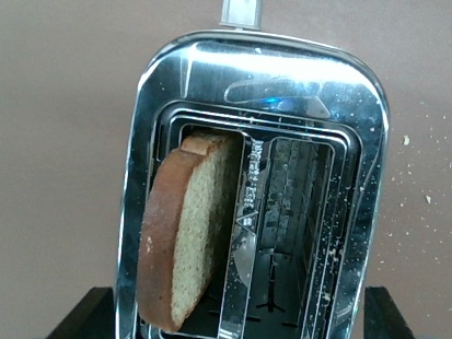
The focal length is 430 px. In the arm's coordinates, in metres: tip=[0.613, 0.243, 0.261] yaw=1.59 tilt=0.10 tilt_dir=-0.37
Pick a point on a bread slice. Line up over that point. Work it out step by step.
Bread slice: pixel (189, 208)
Where the gripper would land: (255, 215)
Error right in the picture ≈ -0.032 m
Error up in the picture ≈ 0.016 m
Picture right, in the arm's axes = (cos(yaw), sin(yaw)) = (cos(1.59), sin(1.59)) = (-0.019, 1.000)
Picture up, in the arm's axes = (-sin(yaw), cos(yaw)) = (-1.000, -0.019)
Move = error right × picture right + error up × picture up = -0.032 × (-0.019, 1.000) + 0.016 × (-1.000, -0.019) = (-0.015, -0.032) m
Goal = tip + move = (0.613, 0.243) + (-0.015, -0.032) = (0.598, 0.211) m
Distance to move = √((-0.015)² + (-0.032)²) = 0.035 m
Lined up before the move (within 0.02 m)? 0.035 ≥ 0.02, so no
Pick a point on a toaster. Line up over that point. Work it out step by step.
Toaster: pixel (267, 330)
Where the gripper would land: (255, 215)
Error right in the picture ≈ 0.004 m
Error up in the picture ≈ -0.089 m
Picture right, in the arm's axes = (cos(yaw), sin(yaw)) = (cos(1.59), sin(1.59)) = (-0.019, 1.000)
Picture up, in the arm's axes = (-sin(yaw), cos(yaw)) = (-1.000, -0.019)
Move = error right × picture right + error up × picture up = 0.004 × (-0.019, 1.000) + (-0.089) × (-1.000, -0.019) = (0.089, 0.006) m
Goal = tip + move = (0.613, 0.243) + (0.089, 0.006) = (0.702, 0.249) m
Distance to move = √(0.089² + 0.006²) = 0.089 m
Lined up before the move (within 0.02 m)? 0.089 ≥ 0.02, so no
